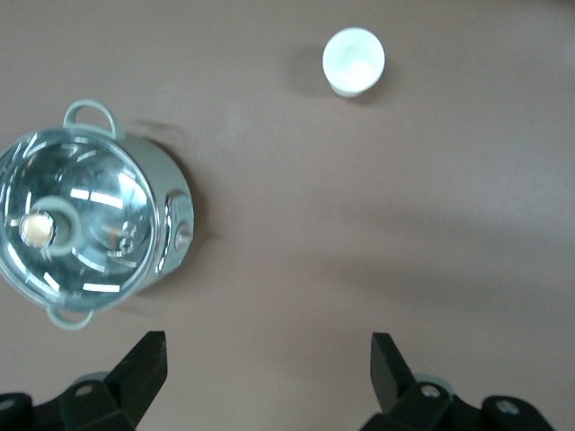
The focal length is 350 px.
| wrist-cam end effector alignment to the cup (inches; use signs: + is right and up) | 4, 10 |
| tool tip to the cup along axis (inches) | 13 |
